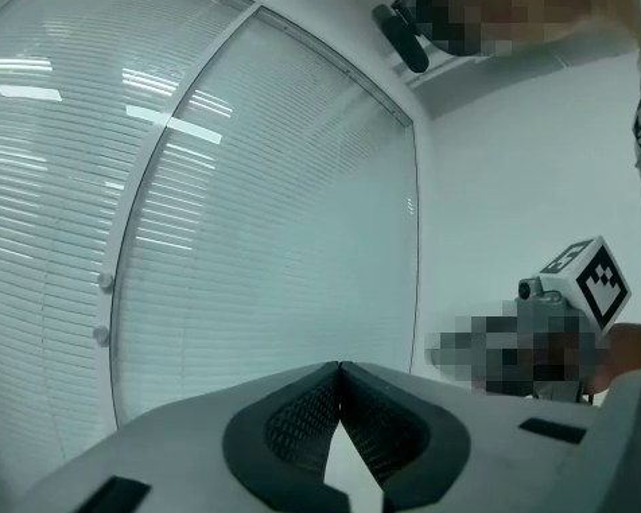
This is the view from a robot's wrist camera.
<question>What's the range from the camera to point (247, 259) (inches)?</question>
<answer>It's about 20.6 inches away.</answer>
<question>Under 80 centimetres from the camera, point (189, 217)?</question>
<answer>yes</answer>
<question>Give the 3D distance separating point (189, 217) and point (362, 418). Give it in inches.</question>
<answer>About 21.0 inches, straight-line.</answer>
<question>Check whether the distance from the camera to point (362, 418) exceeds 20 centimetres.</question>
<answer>no</answer>
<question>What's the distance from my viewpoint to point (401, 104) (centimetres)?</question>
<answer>Close to 109.4 centimetres.</answer>
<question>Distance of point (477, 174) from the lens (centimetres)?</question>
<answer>I'd say 91.3 centimetres.</answer>
